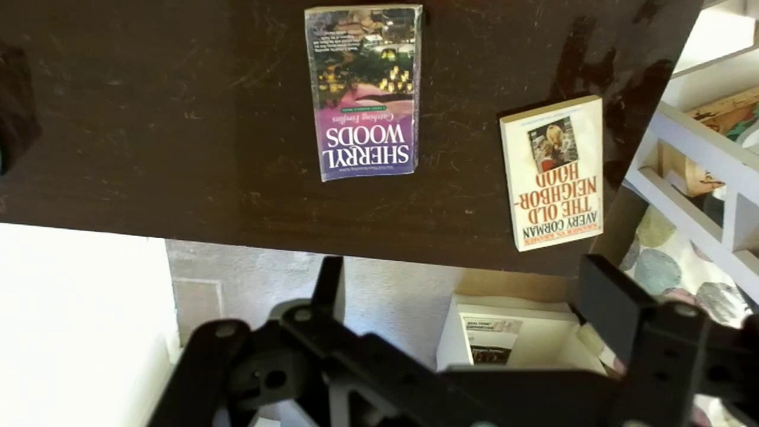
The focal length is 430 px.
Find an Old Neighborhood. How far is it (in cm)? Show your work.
Location: (552, 178)
Edges: (507, 179), (603, 168)
Size in pixels = √((603 - 507)² + (179 - 168)²) = 97 px
True size ≈ 11.1 cm
Depth = focal length · true size / size in pixels = 430 · 11.1 / 97 = 49.2 cm
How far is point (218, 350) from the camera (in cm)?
10.0
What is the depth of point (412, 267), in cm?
160.4
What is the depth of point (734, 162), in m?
0.47
